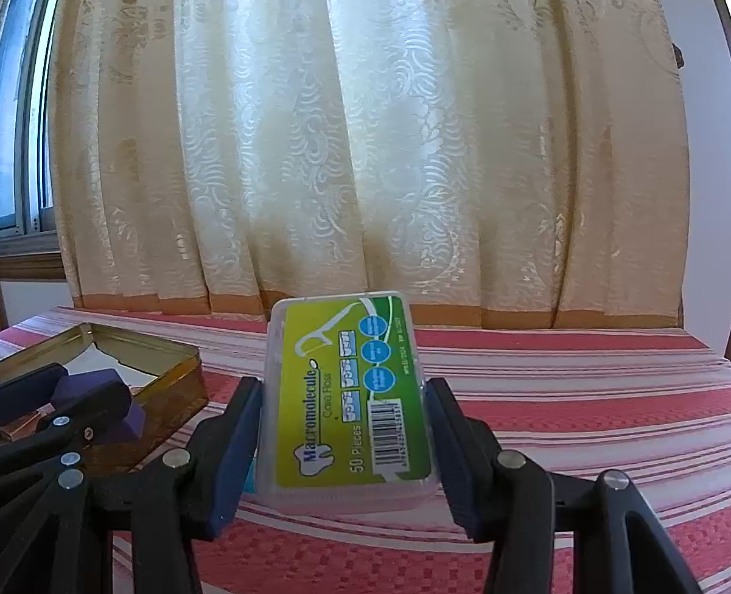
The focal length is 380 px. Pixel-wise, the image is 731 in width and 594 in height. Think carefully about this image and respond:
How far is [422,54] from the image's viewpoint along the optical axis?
38.6 cm

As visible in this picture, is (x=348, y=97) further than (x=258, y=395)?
Yes

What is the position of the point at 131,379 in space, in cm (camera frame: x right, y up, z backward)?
(-24.5, -8.9, -33.2)

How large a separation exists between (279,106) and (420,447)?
0.476 metres

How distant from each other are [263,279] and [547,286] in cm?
41.0

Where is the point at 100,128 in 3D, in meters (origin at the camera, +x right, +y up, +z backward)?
(-0.426, 0.273, -0.447)

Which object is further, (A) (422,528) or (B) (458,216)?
(B) (458,216)

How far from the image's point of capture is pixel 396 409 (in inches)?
4.19

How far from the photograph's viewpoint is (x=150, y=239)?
517 mm

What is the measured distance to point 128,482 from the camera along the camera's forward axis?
0.213 feet

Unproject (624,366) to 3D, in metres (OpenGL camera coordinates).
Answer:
(0.315, -0.085, -0.369)

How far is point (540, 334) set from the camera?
478 millimetres

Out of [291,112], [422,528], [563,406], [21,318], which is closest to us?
[422,528]

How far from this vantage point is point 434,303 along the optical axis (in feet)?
1.669

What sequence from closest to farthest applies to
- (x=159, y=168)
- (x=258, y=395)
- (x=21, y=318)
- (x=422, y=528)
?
(x=258, y=395), (x=422, y=528), (x=159, y=168), (x=21, y=318)

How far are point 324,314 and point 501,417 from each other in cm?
23.9

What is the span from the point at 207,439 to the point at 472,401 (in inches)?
11.53

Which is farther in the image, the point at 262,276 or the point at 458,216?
the point at 262,276

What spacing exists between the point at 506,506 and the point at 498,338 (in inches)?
16.88

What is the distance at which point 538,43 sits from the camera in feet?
1.192

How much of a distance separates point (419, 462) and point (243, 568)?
0.476ft

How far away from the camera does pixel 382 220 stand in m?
0.486

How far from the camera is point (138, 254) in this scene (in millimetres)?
531
